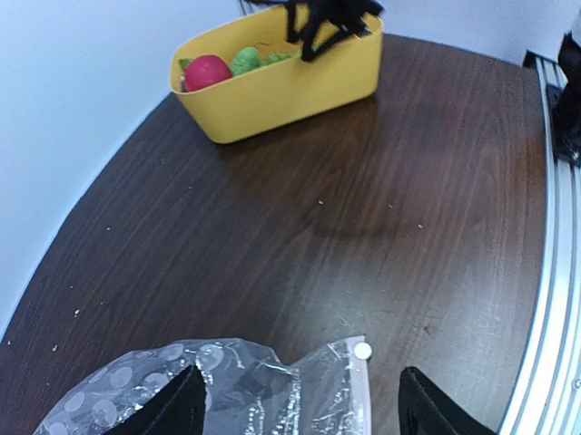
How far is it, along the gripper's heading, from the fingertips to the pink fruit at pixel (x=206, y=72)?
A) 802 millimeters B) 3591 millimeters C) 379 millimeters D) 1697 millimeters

C)

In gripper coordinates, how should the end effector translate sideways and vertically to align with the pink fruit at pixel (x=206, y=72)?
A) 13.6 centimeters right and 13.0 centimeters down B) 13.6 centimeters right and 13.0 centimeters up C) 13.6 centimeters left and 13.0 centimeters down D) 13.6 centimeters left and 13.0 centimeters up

D)

